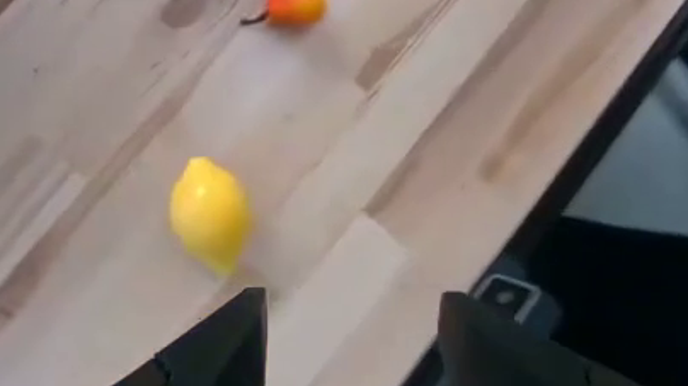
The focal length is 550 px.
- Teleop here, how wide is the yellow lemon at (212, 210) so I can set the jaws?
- 1.8 inches.
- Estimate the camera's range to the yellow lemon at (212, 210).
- 11.0 inches.
